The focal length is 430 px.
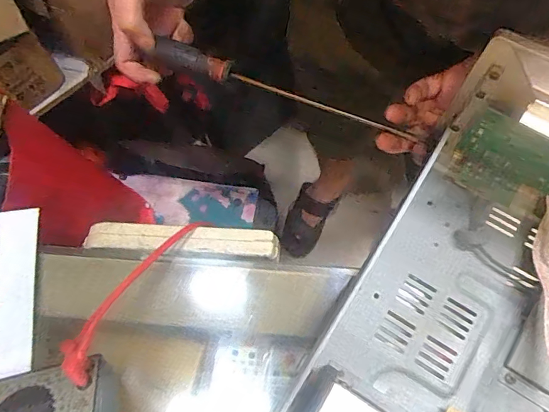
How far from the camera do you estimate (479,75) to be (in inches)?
11.07

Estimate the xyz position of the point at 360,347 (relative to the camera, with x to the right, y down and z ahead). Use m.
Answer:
(0.068, 0.112, 0.337)

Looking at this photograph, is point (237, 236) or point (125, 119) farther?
point (125, 119)

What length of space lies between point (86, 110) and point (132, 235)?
2.399 ft

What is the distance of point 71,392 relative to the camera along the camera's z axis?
31.2 centimetres

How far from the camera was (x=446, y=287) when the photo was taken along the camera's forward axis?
348 millimetres

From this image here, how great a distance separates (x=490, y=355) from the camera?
0.334 metres

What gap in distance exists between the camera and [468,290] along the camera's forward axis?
1.140ft

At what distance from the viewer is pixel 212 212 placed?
0.909 metres

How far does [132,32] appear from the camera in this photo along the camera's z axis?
0.420 meters

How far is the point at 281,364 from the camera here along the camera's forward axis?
48.3cm

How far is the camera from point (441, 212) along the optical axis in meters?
0.367

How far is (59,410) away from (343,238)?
3.664 feet

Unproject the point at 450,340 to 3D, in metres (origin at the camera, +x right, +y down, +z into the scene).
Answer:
(0.139, 0.106, 0.337)

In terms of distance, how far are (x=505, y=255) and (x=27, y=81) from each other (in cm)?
80.5

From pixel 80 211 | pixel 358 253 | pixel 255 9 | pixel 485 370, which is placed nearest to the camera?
pixel 485 370

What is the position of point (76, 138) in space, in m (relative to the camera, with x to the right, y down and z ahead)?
(-0.463, -0.158, 1.002)

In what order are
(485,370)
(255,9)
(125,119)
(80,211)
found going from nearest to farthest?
(485,370), (80,211), (255,9), (125,119)

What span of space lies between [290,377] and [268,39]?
2.713ft

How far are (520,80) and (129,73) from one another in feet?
1.231

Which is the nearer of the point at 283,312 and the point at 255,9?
the point at 283,312

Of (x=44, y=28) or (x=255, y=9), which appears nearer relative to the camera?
(x=44, y=28)

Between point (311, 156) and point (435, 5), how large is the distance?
1.064 m
